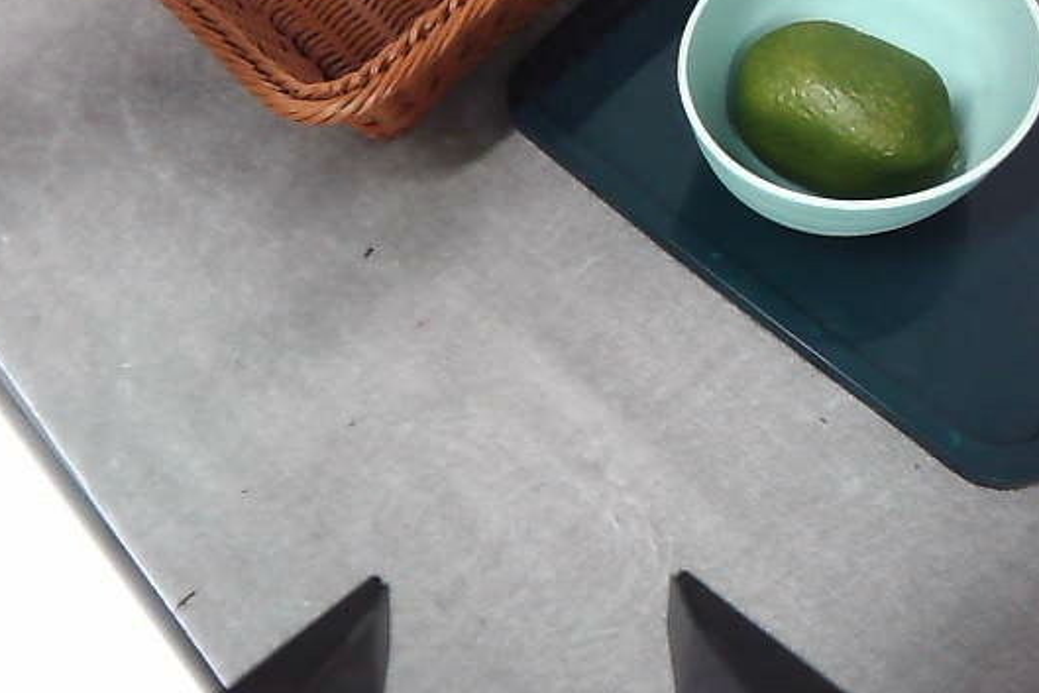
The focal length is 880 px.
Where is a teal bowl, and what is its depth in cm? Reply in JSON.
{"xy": [998, 40], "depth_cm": 31.0}
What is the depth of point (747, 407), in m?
0.33
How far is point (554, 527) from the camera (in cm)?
32.4
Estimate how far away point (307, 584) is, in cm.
33.5
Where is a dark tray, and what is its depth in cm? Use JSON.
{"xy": [983, 366], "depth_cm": 31.4}
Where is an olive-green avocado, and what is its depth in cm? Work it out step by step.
Position in the image: (841, 106)
Endpoints: (731, 109), (949, 109)
Span in pixels = 949 - 731 = 218 px
True span: about 7.4 cm
Distance from the camera = focal length * true span / span in pixels = 880 * 7.4 / 218 = 29.9 cm
